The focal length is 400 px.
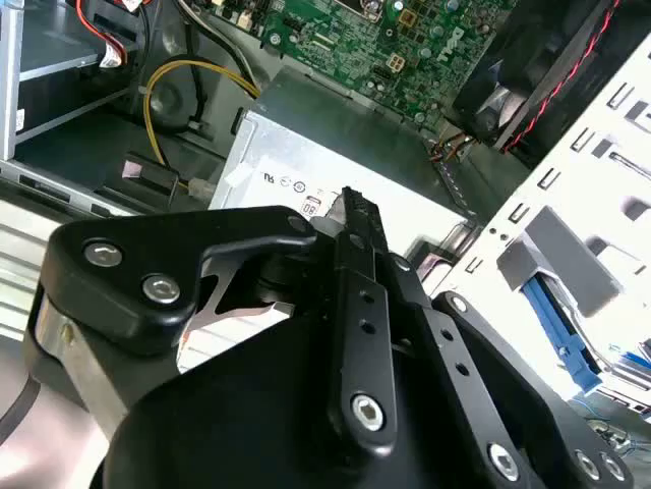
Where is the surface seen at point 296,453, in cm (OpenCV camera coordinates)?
(-0.4, 3.2, 6.0)

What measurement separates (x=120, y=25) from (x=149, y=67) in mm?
34

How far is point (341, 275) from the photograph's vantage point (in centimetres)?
9.6

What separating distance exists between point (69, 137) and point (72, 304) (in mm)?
254

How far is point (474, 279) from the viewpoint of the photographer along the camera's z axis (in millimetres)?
231

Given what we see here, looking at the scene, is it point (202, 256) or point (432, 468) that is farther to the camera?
point (202, 256)

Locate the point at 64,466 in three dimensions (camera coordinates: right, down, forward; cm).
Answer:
(-25.9, 22.3, 39.7)

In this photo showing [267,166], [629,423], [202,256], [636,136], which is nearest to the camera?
[202,256]

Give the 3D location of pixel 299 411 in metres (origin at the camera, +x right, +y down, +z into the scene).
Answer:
(-0.004, 0.028, 0.067)

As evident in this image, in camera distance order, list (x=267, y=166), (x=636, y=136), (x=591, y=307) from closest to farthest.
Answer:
(x=267, y=166) < (x=591, y=307) < (x=636, y=136)

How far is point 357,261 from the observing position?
10.8 cm

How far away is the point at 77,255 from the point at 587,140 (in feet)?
0.676

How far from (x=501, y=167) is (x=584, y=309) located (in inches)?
4.90

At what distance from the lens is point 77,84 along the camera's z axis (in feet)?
0.837

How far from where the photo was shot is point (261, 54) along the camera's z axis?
32.2 centimetres

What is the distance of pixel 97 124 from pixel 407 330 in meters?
0.304

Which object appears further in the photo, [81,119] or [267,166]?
[81,119]

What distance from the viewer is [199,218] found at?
0.319 ft

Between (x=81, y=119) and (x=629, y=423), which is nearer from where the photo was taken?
(x=81, y=119)

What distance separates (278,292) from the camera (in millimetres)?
114

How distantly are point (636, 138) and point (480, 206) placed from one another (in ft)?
0.686

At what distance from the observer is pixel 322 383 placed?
69 millimetres

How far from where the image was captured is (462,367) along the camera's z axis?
84 millimetres
